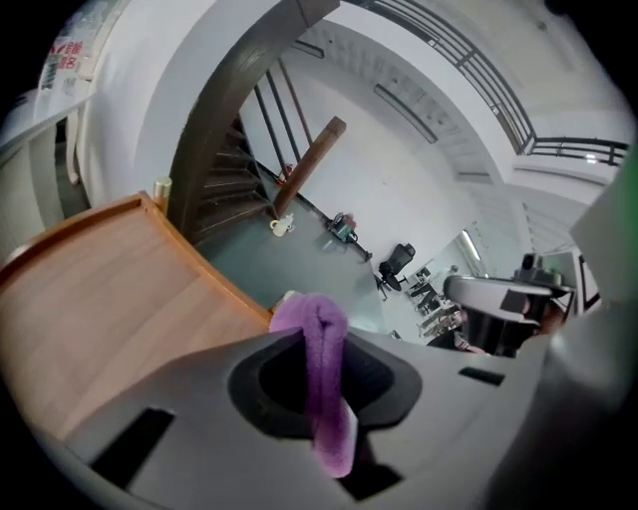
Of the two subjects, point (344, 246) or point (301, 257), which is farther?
point (344, 246)

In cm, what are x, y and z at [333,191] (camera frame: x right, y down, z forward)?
(24.6, -119.4, 271.3)

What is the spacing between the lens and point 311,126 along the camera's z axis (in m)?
2.14

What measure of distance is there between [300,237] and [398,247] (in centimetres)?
221.0

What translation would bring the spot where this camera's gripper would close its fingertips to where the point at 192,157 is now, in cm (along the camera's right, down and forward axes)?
(-33.9, -30.5, 16.8)

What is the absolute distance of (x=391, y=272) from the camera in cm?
296.8

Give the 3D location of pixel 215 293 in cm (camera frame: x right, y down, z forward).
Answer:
(-11.9, 4.4, 14.8)

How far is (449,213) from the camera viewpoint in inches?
99.62

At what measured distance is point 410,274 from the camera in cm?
332.8

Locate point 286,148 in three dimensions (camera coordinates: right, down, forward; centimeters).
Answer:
(-61.9, -193.8, 238.0)

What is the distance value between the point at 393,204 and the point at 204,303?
3137mm

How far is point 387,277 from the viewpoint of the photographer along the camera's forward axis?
294.0 cm

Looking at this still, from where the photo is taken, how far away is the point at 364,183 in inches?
101.08

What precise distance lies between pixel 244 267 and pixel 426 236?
340.8cm

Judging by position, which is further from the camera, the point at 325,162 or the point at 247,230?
the point at 325,162

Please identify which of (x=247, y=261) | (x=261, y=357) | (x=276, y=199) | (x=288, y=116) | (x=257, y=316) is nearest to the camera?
(x=261, y=357)

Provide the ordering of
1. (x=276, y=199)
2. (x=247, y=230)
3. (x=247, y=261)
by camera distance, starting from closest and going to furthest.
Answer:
(x=247, y=261) < (x=247, y=230) < (x=276, y=199)

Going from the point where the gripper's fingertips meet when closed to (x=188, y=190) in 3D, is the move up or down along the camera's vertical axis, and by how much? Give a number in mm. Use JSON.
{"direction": "up", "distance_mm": 245}

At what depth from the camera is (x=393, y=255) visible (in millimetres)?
3057

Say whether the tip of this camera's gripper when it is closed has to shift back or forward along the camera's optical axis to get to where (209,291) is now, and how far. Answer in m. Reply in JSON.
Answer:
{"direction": "forward", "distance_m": 0.035}

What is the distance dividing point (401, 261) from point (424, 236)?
75.0cm

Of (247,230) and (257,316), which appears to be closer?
(257,316)

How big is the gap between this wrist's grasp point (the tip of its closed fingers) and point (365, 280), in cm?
242.0

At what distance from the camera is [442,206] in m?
2.50

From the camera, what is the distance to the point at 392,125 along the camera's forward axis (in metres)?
1.98

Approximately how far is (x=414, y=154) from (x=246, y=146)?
2.72 meters

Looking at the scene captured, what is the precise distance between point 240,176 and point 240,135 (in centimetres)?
50.4
